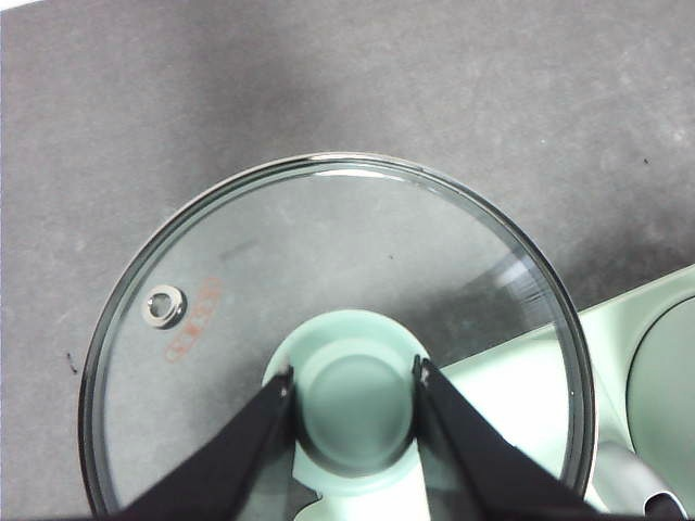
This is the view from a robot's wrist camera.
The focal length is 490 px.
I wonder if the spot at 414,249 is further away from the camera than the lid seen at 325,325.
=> Yes
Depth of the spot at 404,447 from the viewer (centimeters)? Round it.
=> Measured from the camera, the spot at 404,447 is 11 cm away.
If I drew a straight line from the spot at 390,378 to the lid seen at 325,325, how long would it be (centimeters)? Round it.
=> distance from the spot at 390,378 to the lid seen at 325,325 is roughly 2 cm
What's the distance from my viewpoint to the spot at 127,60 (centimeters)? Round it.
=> The spot at 127,60 sits 39 cm from the camera.
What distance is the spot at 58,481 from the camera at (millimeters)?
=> The distance between the lens and the spot at 58,481 is 321 mm.
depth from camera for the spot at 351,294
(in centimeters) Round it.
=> The spot at 351,294 sits 36 cm from the camera.
